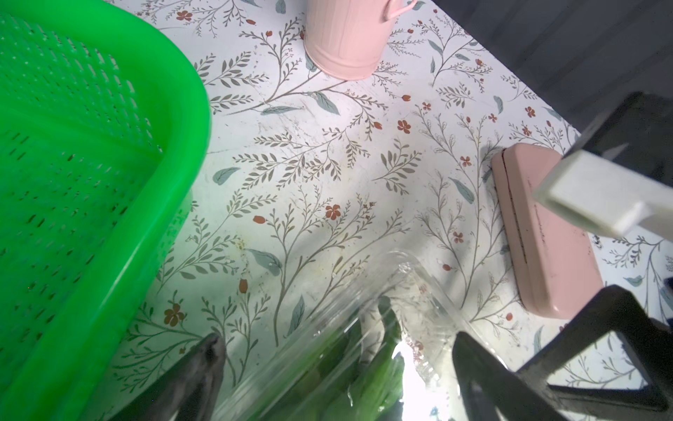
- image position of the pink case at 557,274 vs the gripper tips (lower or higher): higher
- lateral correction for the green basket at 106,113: left
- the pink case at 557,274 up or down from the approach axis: down
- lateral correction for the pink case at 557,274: right
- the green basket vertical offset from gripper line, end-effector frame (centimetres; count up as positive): 7.1
